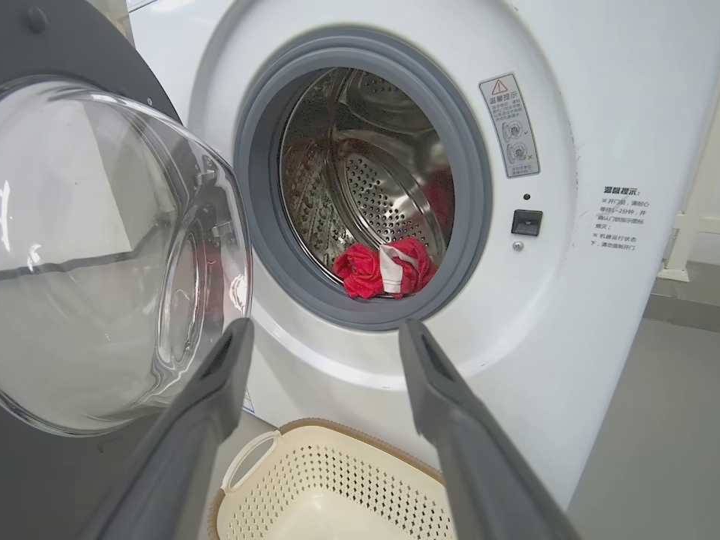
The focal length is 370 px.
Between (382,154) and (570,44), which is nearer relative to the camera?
(570,44)

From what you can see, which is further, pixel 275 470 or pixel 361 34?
pixel 275 470

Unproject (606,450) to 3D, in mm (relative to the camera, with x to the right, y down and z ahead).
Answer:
(444, 326, 682)

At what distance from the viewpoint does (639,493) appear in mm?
610

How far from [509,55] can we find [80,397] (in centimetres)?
42.9

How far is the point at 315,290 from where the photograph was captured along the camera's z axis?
55.6cm

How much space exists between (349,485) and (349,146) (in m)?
0.68

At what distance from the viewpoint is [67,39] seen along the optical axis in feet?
0.87

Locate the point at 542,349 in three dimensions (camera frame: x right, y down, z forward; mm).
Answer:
(175, 78, 371)

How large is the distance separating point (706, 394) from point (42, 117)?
3.836 feet

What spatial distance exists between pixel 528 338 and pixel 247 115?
1.354 feet

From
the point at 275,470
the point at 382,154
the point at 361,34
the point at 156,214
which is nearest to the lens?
the point at 156,214

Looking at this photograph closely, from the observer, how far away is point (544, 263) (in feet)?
1.18

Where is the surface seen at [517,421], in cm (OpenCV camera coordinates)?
(17.3, 16.8, 41.5)

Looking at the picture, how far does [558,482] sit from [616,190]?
1.060ft

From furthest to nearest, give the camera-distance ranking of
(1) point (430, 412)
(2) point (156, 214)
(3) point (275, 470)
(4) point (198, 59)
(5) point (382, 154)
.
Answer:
(5) point (382, 154)
(3) point (275, 470)
(4) point (198, 59)
(2) point (156, 214)
(1) point (430, 412)

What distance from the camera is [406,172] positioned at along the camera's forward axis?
798 millimetres

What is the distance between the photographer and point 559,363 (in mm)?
367

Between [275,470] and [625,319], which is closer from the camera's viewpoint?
[625,319]

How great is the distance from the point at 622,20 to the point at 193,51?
433 mm

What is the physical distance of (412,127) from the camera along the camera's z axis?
0.73 m

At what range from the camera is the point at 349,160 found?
0.86 metres

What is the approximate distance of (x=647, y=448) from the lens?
690mm
